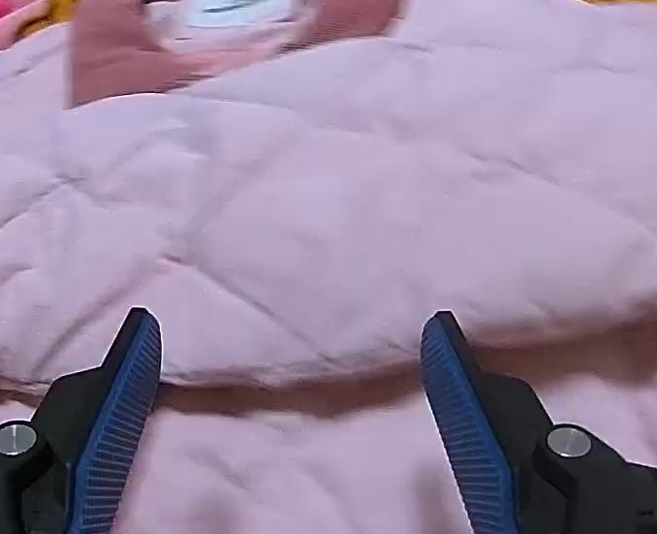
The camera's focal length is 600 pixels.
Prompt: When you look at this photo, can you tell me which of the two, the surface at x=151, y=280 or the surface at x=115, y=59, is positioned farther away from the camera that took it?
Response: surface at x=115, y=59

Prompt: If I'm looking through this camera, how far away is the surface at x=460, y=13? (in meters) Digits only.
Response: 0.314

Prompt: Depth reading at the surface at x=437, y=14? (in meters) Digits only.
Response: 0.318

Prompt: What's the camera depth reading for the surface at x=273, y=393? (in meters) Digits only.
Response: 0.196

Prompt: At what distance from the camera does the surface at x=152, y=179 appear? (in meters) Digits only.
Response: 0.219

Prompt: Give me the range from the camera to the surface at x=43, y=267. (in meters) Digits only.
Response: 0.208

